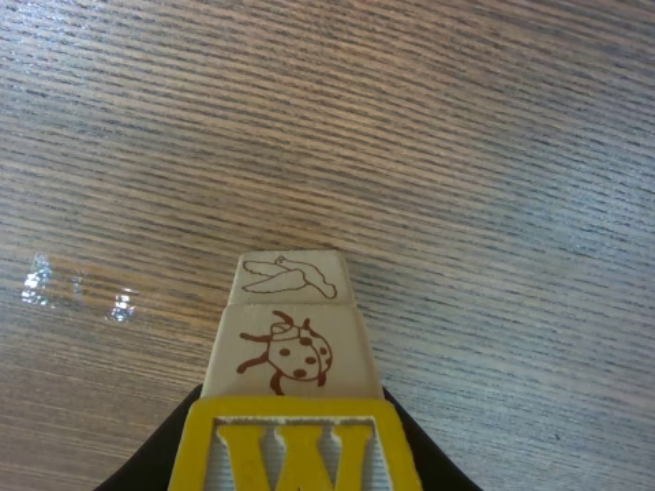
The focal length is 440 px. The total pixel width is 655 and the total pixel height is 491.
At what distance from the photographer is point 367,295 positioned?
135 millimetres

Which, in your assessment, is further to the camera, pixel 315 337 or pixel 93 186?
pixel 93 186

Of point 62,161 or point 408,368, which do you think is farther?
point 408,368

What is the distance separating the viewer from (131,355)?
138 mm

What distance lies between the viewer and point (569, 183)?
124 mm

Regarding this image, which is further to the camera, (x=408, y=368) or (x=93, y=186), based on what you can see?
(x=408, y=368)

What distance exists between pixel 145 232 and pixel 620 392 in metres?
0.16

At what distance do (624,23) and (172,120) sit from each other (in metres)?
0.11

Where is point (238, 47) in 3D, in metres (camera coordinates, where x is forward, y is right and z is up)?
(0.104, -0.021, 0.048)

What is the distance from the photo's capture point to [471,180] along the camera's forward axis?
12.2 cm

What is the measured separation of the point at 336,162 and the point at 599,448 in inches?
5.67

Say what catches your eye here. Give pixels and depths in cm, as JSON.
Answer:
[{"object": "tower", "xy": [289, 356], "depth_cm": 7.6}]

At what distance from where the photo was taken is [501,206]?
12.6cm

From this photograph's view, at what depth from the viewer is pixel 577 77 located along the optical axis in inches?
4.45

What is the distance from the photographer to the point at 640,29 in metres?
0.11

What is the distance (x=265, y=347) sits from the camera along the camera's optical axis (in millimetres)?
78

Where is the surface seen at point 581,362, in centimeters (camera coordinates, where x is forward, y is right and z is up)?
(15.0, 8.3, -3.8)
